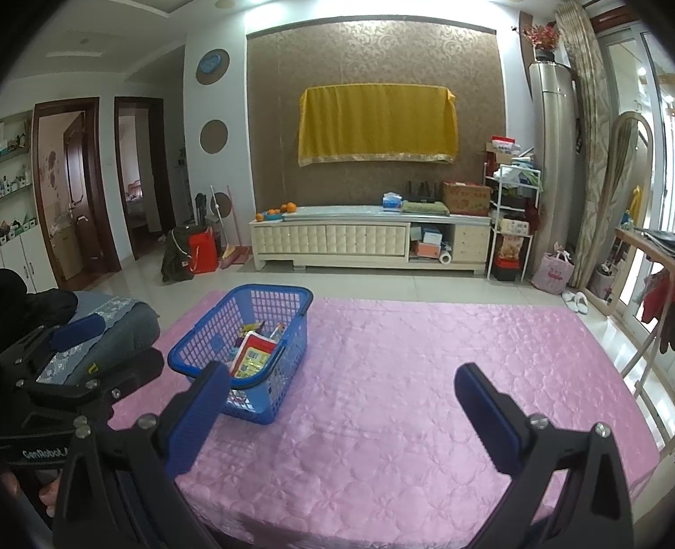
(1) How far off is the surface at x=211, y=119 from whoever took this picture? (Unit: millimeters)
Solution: 1828
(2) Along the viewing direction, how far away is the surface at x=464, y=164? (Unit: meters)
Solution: 1.751
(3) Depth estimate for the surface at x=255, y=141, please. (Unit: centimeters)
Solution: 192.0
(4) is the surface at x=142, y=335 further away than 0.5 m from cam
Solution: Yes.
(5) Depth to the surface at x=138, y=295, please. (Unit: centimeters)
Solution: 173.7
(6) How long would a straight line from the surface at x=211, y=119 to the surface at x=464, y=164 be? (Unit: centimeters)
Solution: 207.0
